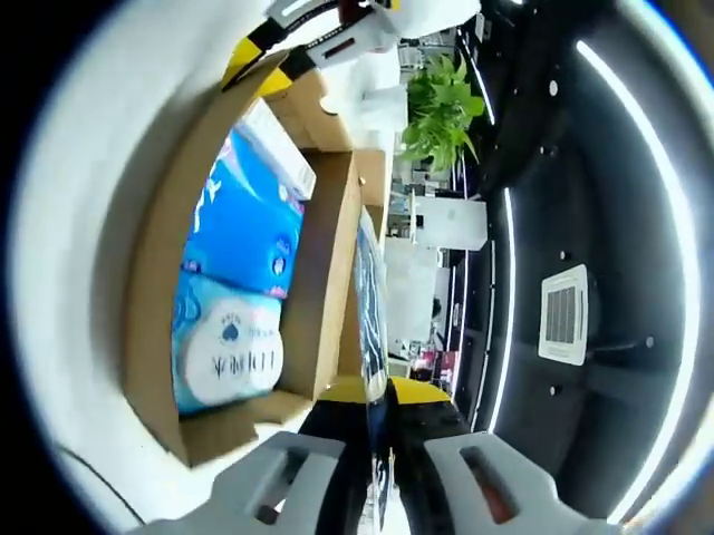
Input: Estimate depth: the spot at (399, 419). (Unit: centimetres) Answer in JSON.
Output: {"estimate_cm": 7.4}
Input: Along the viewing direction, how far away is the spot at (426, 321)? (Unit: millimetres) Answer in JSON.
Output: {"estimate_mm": 1090}
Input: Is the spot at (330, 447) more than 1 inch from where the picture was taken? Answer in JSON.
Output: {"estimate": true}
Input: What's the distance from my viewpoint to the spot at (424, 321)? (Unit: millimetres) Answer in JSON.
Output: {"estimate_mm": 1091}
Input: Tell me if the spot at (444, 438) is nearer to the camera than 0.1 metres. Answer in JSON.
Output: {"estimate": true}
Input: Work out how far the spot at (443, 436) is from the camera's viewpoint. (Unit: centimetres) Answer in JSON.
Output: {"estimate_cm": 6.1}
